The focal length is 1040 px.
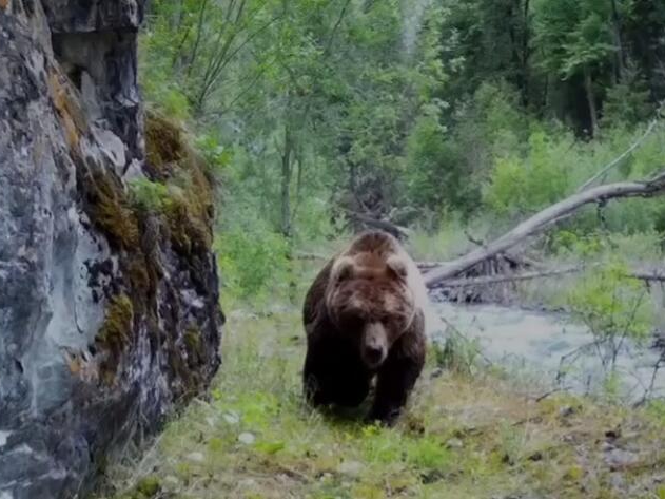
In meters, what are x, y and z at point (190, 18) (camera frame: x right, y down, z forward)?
(-1.44, -2.34, 10.51)

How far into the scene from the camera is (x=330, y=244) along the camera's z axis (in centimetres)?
1767

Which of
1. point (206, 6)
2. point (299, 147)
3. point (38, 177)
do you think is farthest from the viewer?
point (299, 147)

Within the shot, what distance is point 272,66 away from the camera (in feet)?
43.6

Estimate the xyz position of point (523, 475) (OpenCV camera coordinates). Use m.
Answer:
(0.93, 1.10, 5.07)

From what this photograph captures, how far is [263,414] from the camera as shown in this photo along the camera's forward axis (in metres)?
5.28

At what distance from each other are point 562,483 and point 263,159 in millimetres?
12674

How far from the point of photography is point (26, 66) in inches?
128

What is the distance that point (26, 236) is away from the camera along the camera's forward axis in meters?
3.08

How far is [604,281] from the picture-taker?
27.4 feet

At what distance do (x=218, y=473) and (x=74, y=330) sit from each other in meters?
1.10

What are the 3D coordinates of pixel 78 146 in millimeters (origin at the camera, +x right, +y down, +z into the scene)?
(-989, -402, 4044)

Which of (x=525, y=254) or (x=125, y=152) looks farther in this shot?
(x=525, y=254)

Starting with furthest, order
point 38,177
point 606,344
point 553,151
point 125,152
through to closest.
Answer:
1. point 553,151
2. point 606,344
3. point 125,152
4. point 38,177

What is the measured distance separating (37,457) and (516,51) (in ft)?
117

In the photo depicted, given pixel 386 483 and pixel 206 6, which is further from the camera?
pixel 206 6

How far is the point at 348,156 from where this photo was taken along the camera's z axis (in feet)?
70.6

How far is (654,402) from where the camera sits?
279 inches

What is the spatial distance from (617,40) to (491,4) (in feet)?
17.9

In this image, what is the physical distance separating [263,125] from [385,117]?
3.41 metres

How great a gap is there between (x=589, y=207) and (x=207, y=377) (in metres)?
12.5

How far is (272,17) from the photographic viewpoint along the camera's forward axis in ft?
42.6

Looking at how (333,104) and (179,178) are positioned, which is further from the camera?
(333,104)
